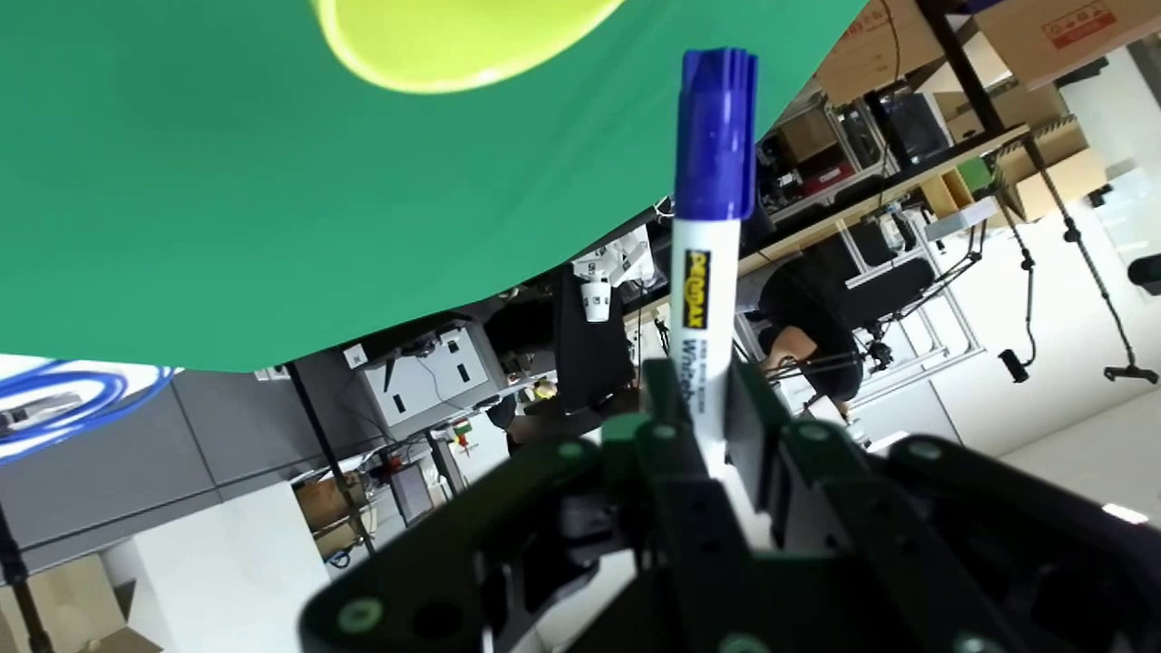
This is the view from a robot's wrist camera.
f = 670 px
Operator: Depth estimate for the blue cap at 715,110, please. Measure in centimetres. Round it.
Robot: 14
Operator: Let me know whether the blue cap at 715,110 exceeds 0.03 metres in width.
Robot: No.
